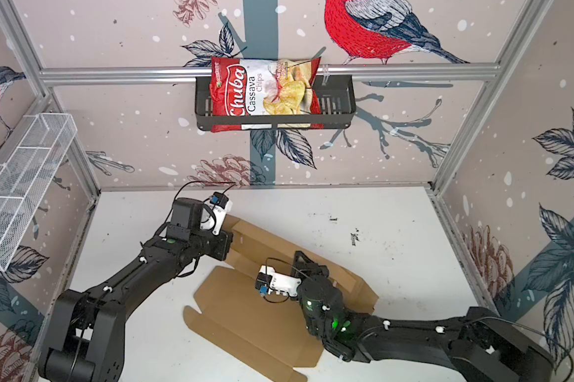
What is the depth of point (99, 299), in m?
0.49
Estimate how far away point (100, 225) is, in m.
1.15
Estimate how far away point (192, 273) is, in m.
0.78
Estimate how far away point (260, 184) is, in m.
1.27
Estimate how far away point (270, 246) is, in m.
0.86
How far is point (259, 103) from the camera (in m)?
0.89
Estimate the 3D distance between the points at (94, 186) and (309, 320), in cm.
90.1
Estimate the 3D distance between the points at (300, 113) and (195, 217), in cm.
38.3
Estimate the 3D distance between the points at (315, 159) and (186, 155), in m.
0.43
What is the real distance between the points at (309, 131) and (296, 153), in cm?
9.8
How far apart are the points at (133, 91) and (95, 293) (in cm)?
69.7
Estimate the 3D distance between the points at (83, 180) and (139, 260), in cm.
74.0
